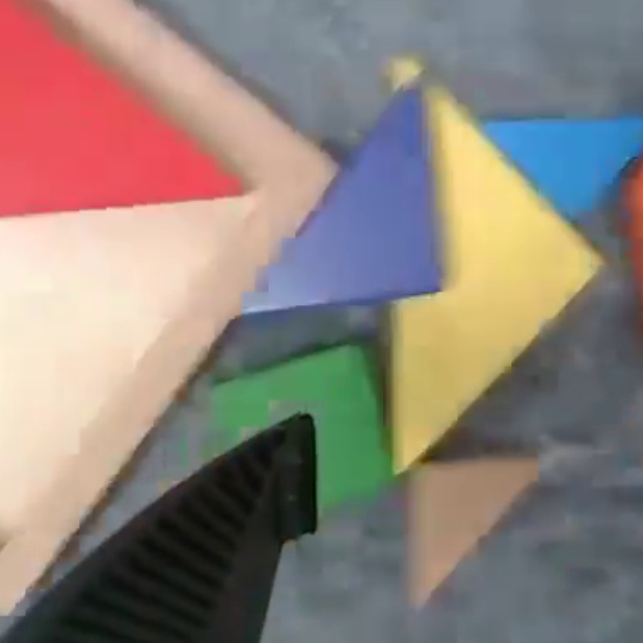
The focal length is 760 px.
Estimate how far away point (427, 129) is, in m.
0.17
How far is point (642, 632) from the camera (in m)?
0.20
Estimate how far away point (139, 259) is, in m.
0.17
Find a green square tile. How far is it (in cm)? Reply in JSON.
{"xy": [328, 385], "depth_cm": 17.6}
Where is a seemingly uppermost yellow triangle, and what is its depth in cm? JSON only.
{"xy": [515, 260], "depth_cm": 18.1}
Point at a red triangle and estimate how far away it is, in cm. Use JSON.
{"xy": [9, 124], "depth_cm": 15.6}
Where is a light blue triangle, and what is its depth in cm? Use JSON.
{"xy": [572, 159], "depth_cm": 18.3}
